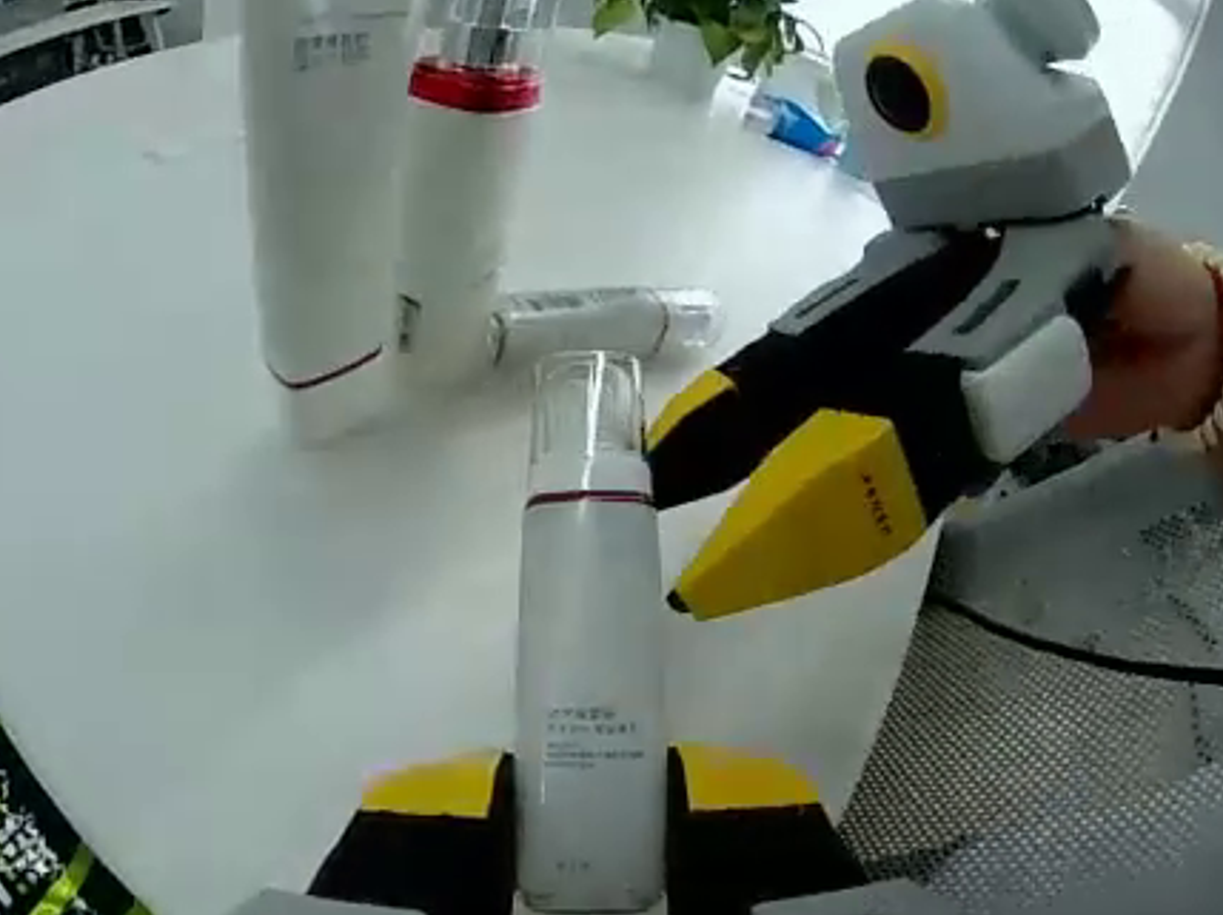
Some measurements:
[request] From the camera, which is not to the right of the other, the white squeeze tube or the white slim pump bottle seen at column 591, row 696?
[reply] The white squeeze tube.
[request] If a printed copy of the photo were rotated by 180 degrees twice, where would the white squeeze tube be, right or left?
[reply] Left.
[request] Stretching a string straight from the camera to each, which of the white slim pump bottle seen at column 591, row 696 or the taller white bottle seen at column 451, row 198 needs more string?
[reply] The taller white bottle.
